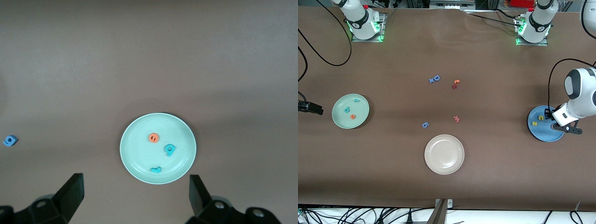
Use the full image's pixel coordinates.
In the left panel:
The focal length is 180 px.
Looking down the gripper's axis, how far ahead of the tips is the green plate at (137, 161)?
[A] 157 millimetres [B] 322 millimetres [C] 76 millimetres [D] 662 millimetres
B
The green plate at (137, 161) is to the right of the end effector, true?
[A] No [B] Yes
A
